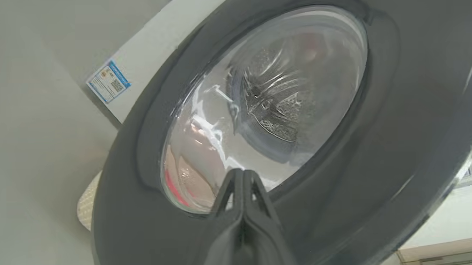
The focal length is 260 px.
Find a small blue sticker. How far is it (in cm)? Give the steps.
Pixel: (108, 81)
Edges: (98, 69), (118, 94)
Size in pixels = sqrt((118 - 98)^2 + (94 - 69)^2) = 32 px
Physical size: about 6.8 cm
Depth = focal length * physical size / size in pixels = 260 * 6.8 / 32 = 55.2 cm
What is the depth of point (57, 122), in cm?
52.0
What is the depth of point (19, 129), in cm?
45.8
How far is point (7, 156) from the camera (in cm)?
43.1
